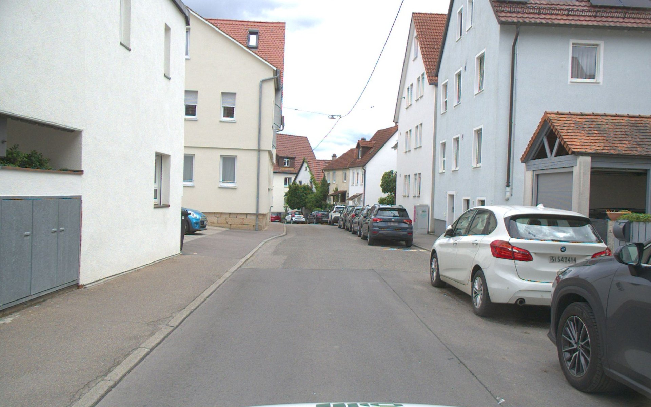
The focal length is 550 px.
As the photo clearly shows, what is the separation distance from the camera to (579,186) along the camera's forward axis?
13.5 metres

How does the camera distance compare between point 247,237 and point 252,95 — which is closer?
point 247,237

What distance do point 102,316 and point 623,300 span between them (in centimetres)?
570

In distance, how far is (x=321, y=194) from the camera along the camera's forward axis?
68518 mm

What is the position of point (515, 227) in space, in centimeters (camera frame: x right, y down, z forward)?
(250, 35, 741)

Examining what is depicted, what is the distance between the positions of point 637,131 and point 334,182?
52989mm

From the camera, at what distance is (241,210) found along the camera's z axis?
2665 centimetres

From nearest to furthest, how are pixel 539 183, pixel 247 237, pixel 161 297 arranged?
1. pixel 161 297
2. pixel 539 183
3. pixel 247 237

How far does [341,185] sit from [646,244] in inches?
2381

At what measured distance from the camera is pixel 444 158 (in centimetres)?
2707

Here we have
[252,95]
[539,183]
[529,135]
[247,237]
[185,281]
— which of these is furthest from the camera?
[252,95]

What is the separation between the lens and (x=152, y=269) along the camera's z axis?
35.9 ft

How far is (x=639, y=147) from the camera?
1372 centimetres

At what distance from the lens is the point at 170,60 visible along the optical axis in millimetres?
12585

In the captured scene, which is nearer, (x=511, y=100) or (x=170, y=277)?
(x=170, y=277)

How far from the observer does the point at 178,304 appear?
7.74 m

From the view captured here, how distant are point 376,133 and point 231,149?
38.9 metres

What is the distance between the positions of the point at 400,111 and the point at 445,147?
39.6ft

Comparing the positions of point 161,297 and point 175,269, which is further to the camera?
point 175,269

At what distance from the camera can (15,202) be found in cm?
647

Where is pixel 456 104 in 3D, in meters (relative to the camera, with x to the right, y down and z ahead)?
(5.67, -4.10, 24.74)

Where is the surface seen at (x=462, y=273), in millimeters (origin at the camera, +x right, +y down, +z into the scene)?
(2142, 1132, 8930)

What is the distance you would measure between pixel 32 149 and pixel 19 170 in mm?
1839
